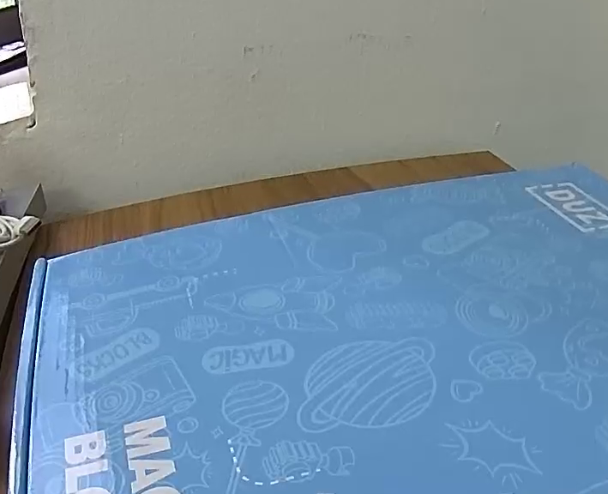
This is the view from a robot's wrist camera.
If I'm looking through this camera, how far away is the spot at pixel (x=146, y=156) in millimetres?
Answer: approx. 542mm
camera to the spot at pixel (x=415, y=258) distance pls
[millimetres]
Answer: approx. 294mm
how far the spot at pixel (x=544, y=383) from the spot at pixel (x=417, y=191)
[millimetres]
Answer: approx. 175mm
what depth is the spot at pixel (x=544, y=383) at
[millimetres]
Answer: approx. 209mm
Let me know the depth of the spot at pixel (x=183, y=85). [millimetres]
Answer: approx. 522mm
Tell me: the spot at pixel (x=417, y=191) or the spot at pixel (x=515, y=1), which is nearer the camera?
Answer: the spot at pixel (x=417, y=191)
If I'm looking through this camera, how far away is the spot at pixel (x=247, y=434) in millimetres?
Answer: approx. 200mm
